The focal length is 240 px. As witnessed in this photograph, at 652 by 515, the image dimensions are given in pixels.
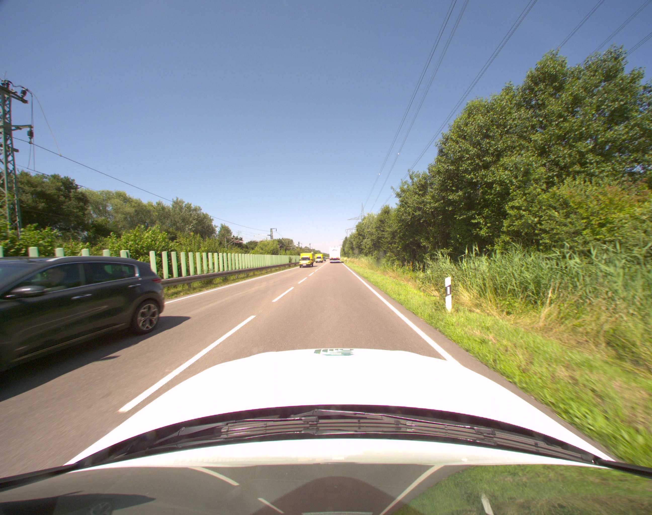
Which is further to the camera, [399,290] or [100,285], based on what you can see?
[399,290]

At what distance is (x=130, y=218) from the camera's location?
52.5 metres

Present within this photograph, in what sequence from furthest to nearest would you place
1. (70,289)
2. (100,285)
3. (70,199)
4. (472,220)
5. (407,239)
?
(70,199)
(407,239)
(472,220)
(100,285)
(70,289)

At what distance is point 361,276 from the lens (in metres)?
18.5

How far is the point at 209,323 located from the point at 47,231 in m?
10.4

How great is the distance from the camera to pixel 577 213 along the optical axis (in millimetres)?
7225

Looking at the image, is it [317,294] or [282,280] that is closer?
[317,294]

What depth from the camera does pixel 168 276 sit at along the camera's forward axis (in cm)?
596

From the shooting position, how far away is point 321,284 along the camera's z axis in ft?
44.5

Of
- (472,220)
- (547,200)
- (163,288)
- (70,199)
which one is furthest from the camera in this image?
(70,199)

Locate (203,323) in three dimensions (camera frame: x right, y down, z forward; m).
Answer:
(-3.02, 1.57, 5.78)

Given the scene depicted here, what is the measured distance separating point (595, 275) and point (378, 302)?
4.97 metres

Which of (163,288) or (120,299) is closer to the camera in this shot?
(120,299)

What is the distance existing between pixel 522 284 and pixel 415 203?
34.6 feet

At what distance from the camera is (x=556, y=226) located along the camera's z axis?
23.2 ft

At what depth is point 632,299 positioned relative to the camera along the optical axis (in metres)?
3.91

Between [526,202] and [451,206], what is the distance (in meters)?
4.29

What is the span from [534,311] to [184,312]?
853cm

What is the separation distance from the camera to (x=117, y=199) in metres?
52.8

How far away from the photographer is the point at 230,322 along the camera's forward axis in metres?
5.83

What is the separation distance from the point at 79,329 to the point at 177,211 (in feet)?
235

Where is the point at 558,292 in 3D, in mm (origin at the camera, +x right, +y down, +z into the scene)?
(5426, 852, 5813)

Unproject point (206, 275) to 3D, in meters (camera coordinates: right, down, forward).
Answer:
(-6.89, 1.06, 13.51)
